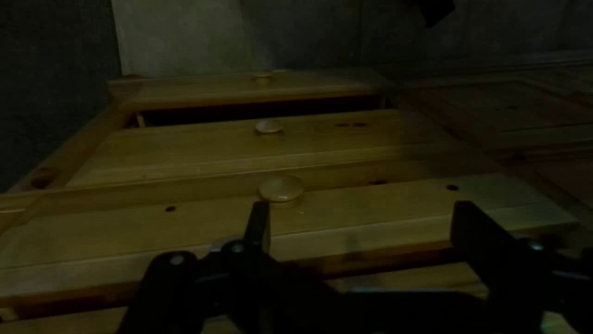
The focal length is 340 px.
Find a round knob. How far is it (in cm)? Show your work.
Position in the image: (280, 189)
Edge pixels: (259, 192), (304, 185)
Size in pixels = √((304 - 259)² + (192 - 185)²) = 46 px
Physical size ≈ 4.5 cm
Depth = focal length · physical size / size in pixels = 340 · 4.5 / 46 = 33.3 cm
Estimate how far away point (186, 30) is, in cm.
85.1
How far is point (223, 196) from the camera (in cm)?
35.9
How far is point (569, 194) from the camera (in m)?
0.382
